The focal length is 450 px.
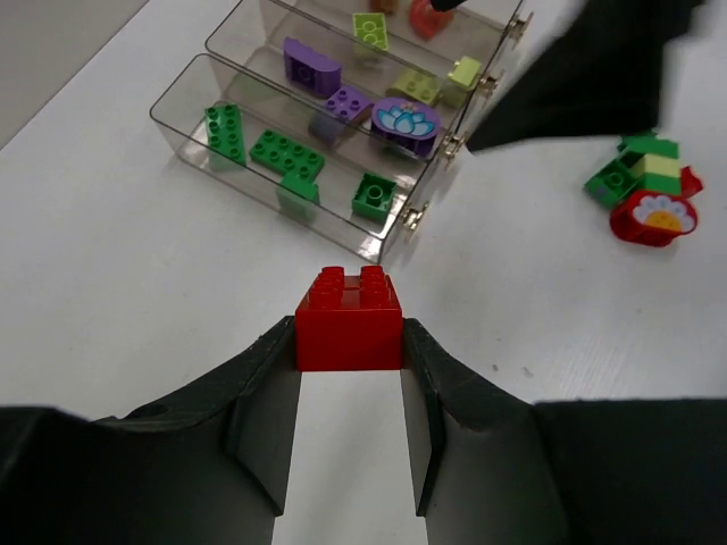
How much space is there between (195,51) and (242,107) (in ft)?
0.333

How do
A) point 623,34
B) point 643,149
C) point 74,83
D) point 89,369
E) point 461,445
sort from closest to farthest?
1. point 461,445
2. point 623,34
3. point 89,369
4. point 643,149
5. point 74,83

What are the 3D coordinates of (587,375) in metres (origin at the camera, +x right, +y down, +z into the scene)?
(0.187, 0.081, 0.374)

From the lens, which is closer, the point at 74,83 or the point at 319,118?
the point at 319,118

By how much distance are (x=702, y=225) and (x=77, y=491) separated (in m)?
0.518

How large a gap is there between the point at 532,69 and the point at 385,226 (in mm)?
196

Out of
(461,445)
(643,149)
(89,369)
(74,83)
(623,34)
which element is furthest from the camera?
(74,83)

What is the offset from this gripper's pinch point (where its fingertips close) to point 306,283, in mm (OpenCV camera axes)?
(-46, -12, 233)

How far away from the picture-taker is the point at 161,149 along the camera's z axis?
0.411 metres

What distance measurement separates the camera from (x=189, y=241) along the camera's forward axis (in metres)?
0.387

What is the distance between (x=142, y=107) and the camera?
42.1 cm

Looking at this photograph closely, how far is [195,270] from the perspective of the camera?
0.380 meters

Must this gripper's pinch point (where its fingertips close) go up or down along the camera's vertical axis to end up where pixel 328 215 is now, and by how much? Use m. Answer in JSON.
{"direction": "up", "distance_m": 0.065}

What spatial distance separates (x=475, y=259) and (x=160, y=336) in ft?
0.905

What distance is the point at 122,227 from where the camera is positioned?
38.7 centimetres

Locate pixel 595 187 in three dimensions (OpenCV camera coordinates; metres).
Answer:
(0.210, -0.084, 0.405)

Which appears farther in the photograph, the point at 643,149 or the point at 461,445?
the point at 643,149

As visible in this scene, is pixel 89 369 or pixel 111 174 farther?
pixel 111 174

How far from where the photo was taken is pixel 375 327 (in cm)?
13.6

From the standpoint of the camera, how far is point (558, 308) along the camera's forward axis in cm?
38.9

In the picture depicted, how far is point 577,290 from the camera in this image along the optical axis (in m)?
0.395

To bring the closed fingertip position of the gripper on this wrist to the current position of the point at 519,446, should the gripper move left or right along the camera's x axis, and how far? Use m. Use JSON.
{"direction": "right", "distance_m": 0.020}

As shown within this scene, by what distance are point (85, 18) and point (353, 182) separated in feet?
0.996

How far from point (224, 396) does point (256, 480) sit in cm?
1.9

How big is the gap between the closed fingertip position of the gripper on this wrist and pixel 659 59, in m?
0.158

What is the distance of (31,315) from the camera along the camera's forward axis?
1.185 ft

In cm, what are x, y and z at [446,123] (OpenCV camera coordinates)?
(7.3, -14.1, 40.3)
